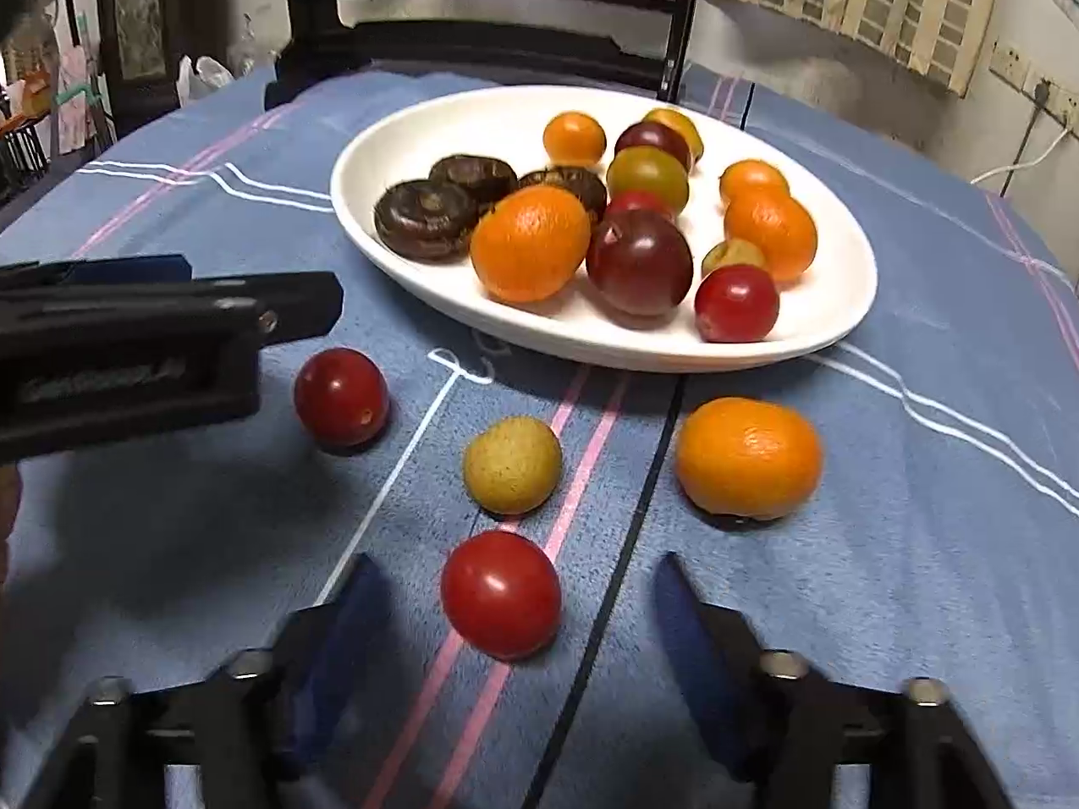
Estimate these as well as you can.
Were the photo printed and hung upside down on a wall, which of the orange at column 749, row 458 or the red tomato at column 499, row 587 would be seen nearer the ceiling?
the red tomato

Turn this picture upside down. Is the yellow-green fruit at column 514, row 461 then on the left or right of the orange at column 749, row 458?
right

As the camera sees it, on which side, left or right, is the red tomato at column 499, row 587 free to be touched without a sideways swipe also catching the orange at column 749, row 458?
left

